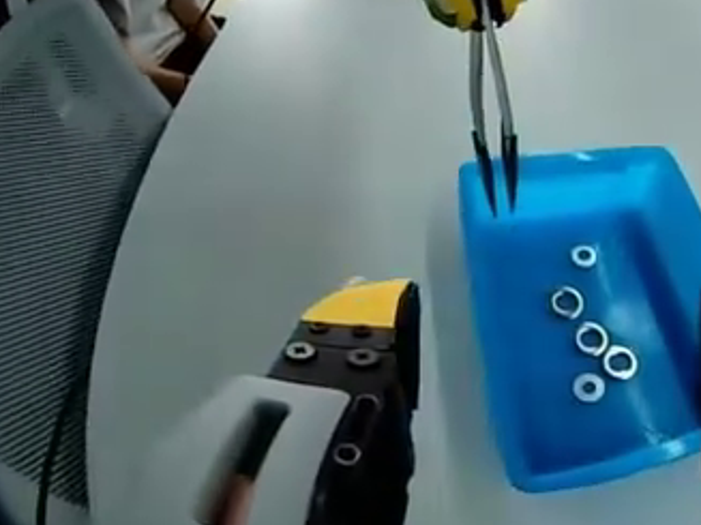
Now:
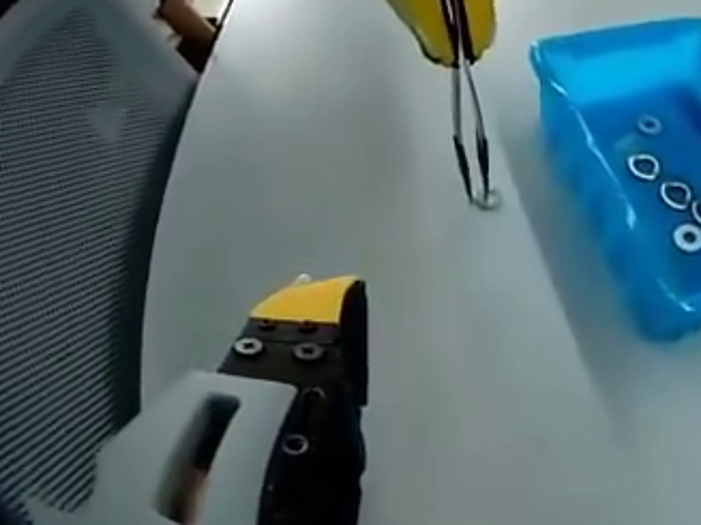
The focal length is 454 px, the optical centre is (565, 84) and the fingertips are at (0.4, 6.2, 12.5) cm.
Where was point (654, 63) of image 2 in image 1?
[605, 188]
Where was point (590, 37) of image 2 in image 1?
[540, 161]
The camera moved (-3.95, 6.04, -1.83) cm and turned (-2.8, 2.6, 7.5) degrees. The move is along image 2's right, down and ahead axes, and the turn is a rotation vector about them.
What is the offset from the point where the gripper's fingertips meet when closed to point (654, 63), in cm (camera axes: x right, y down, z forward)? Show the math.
Match in image 1: (605, 188)
Lens distortion: small
With the camera's turn undone = (605, 188) rotated by (2.8, -2.6, -7.5) degrees = (596, 160)
Shift in y = 160 - 63 = 97 px
Pixels from centre = 160 - 84 = 76 px
Depth = (focal length * move down - pixels from centre * move ahead) / shift = (454 * 6.04 - 76 * (-1.83)) / 97 = (2742.16 - (-139.08)) / 97 = 2881.24 / 97 = 29.7 cm
Right of the camera = (x - centre x) * depth / focal length = (654 - 565) * 29.7 / 454 = 5.8 cm
Down from the camera = (y - centre y) * depth / focal length = (63 - 84) * 29.7 / 454 = -1.4 cm
From the fingertips = (right, down, depth) - fingertips = (5.8, -1.4, 29.7) - (0.4, 6.2, 12.5) = (5.4, -7.6, 17.2) cm
If I closed now, would that point be between the fingertips? no
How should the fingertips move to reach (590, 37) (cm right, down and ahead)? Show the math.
Match in image 1: (540, 161)
Lens distortion: small
With the camera's turn undone = (540, 161) rotated by (2.8, -2.6, -7.5) degrees = (528, 143)
Shift in y = 143 - 37 = 106 px
Pixels from centre = 143 - 84 = 59 px
Depth = (focal length * move down - pixels from centre * move ahead) / shift = (454 * 6.04 - 59 * (-1.83)) / 106 = (2742.16 - (-107.97)) / 106 = 2850.13 / 106 = 26.9 cm
Right of the camera = (x - centre x) * depth / focal length = (590 - 565) * 26.9 / 454 = 1.5 cm
Down from the camera = (y - centre y) * depth / focal length = (37 - 84) * 26.9 / 454 = -2.8 cm
From the fingertips = (right, down, depth) - fingertips = (1.5, -2.8, 26.9) - (0.4, 6.2, 12.5) = (1.1, -9.0, 14.4) cm
If I closed now, would that point be between the fingertips? no
